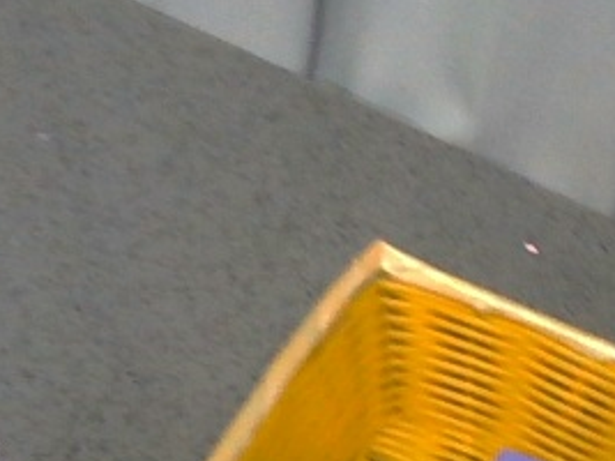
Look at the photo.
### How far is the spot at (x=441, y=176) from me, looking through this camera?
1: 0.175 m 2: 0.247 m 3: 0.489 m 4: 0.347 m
3: 0.489 m

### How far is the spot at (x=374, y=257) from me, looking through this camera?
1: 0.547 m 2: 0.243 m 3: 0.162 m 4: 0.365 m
4: 0.365 m

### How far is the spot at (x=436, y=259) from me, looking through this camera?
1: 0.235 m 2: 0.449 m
2: 0.449 m

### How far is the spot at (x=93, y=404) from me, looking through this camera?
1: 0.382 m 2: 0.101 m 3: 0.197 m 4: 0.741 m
1: 0.382 m

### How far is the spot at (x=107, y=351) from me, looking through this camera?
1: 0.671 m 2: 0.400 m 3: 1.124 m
2: 0.400 m

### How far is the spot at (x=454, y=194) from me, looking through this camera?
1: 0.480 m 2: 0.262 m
1: 0.480 m

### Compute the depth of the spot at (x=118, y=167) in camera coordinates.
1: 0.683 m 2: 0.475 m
2: 0.475 m

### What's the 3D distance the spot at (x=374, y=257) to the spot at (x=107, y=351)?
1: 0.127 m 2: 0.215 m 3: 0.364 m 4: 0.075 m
1: 0.127 m

